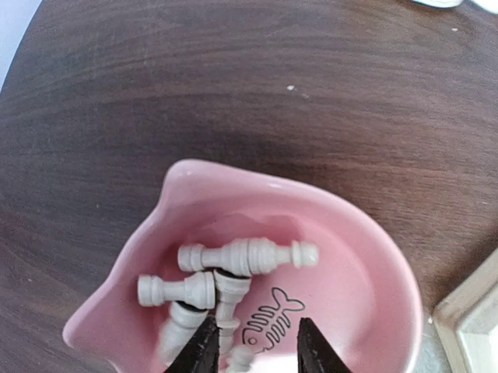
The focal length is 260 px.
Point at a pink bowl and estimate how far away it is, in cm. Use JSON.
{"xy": [360, 295], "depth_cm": 10.3}
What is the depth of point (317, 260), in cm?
10.3
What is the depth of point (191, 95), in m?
0.14
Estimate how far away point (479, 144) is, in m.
0.12
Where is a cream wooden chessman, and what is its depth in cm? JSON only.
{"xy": [247, 256], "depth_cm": 9.5}
